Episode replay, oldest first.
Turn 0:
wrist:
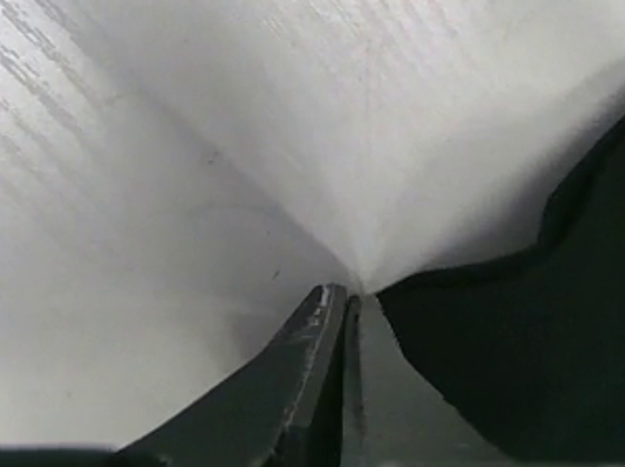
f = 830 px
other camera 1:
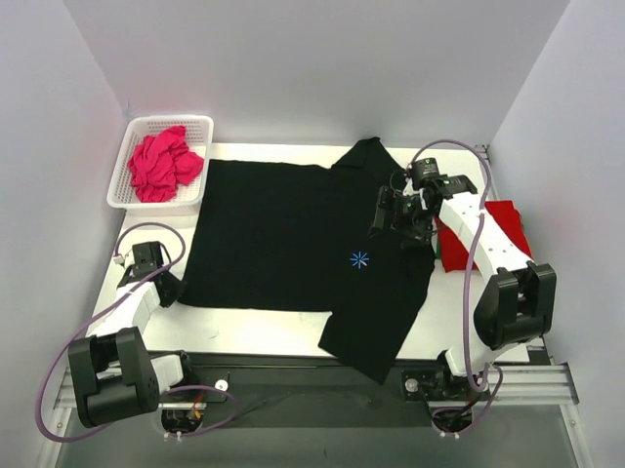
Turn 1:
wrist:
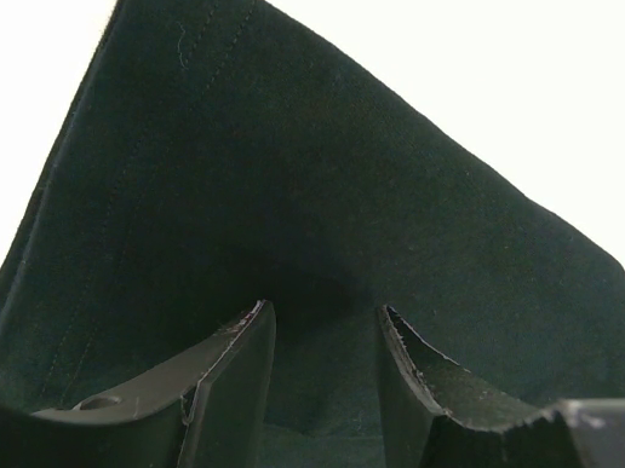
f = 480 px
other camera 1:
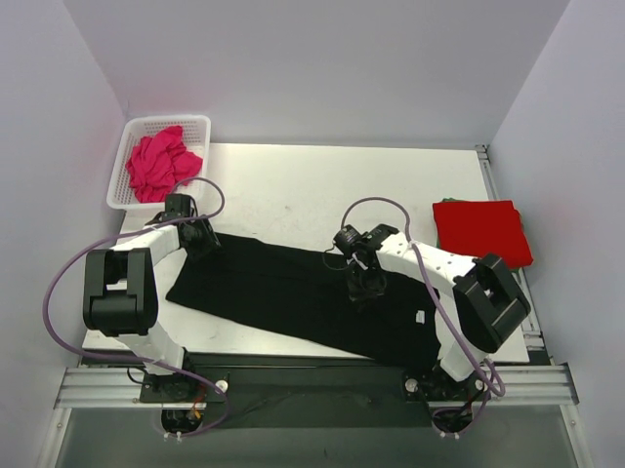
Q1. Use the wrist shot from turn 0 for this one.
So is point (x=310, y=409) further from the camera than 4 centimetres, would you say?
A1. yes

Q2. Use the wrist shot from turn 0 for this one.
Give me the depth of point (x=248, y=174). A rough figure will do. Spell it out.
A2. fourteen centimetres

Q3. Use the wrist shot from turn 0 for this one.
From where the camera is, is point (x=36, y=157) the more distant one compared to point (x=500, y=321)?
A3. no

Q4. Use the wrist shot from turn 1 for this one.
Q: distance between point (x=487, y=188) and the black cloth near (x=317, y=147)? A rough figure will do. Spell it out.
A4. six centimetres

